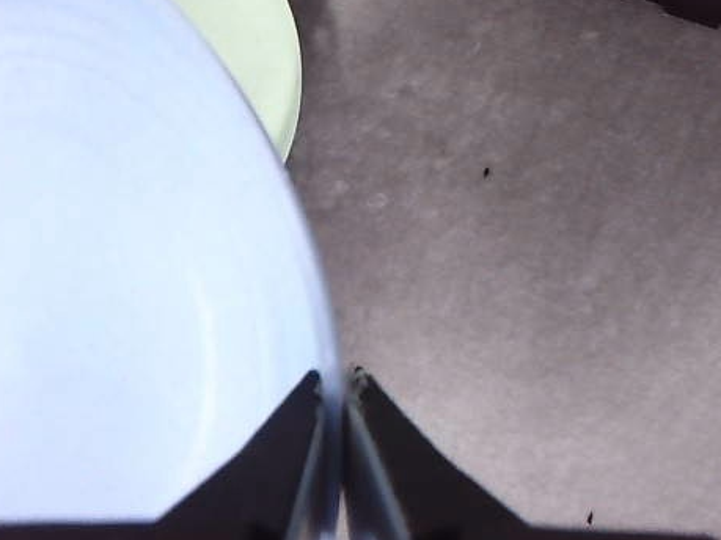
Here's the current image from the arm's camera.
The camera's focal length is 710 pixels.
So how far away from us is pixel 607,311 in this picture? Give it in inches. 12.9 in
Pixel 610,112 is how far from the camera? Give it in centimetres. 32.8 cm
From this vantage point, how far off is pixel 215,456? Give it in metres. 0.171 m
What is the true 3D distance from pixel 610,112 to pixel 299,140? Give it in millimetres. 156 mm
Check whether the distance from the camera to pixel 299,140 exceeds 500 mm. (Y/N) N
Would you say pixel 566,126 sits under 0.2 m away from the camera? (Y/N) N
